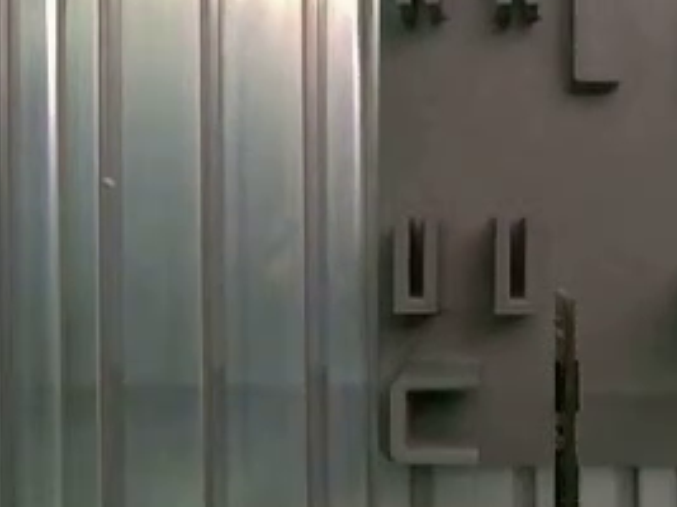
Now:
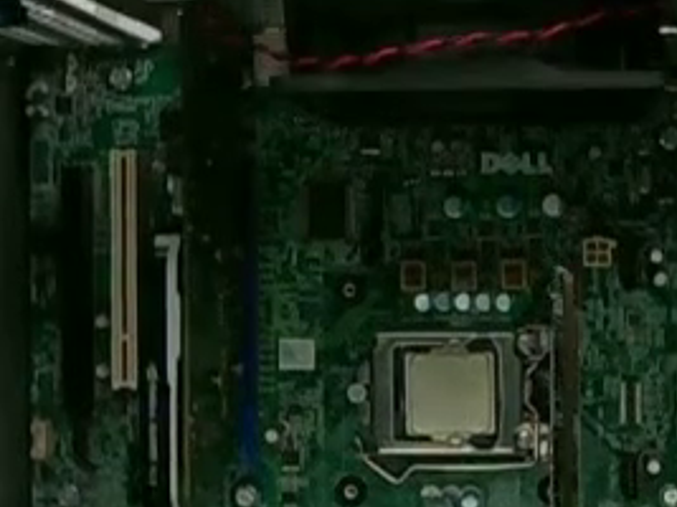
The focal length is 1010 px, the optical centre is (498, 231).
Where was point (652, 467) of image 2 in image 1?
out of view
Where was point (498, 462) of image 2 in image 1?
out of view
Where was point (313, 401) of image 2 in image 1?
out of view
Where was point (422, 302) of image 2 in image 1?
out of view
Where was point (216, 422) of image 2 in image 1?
out of view
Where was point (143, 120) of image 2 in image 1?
out of view
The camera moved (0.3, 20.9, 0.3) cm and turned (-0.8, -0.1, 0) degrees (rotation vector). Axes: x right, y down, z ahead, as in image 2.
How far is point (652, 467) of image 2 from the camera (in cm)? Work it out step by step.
Match in image 1: out of view, so can't triangulate
Depth: about 36.2 cm
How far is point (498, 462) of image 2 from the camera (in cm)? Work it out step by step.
Match in image 1: out of view, so can't triangulate
Depth: about 36.6 cm
